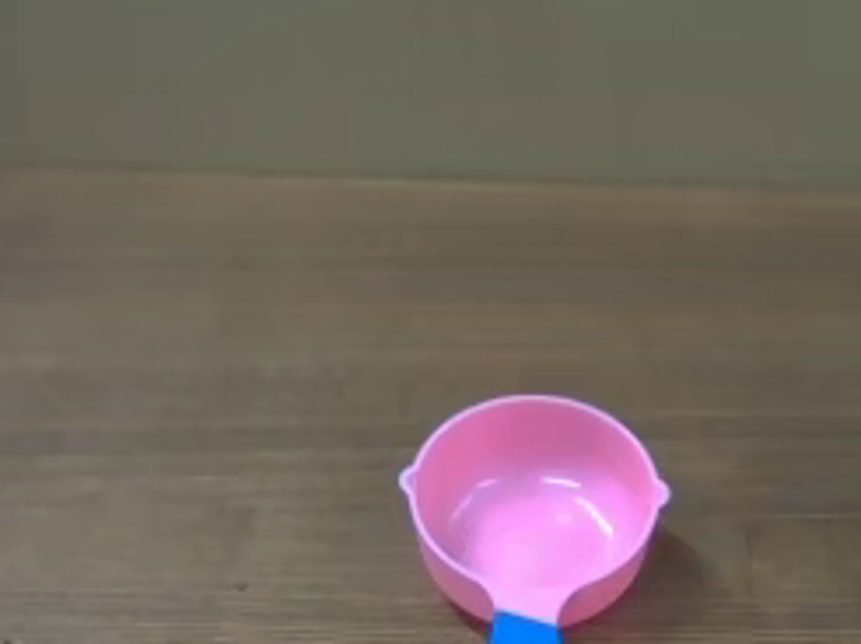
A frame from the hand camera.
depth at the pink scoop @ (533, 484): 37cm
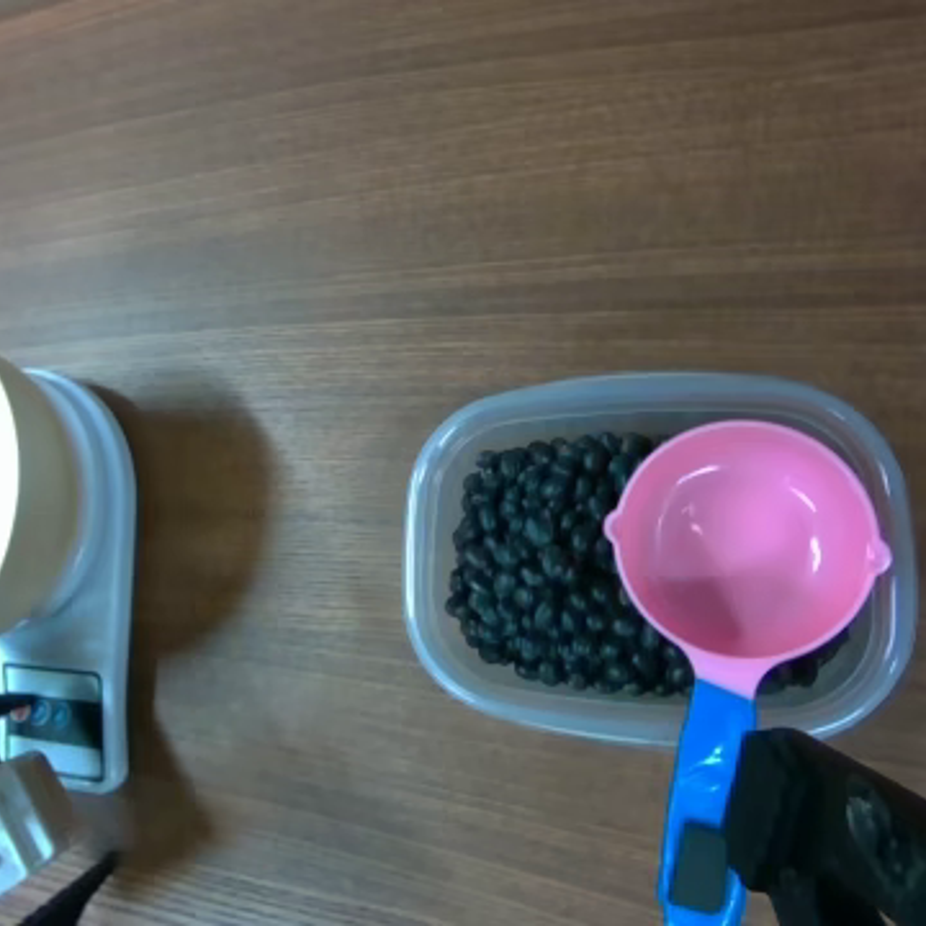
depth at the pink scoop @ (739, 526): 28cm
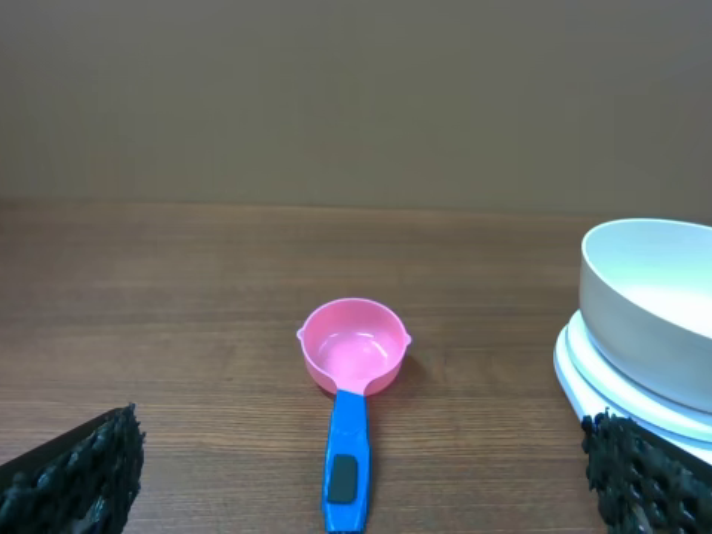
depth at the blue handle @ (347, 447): 27cm
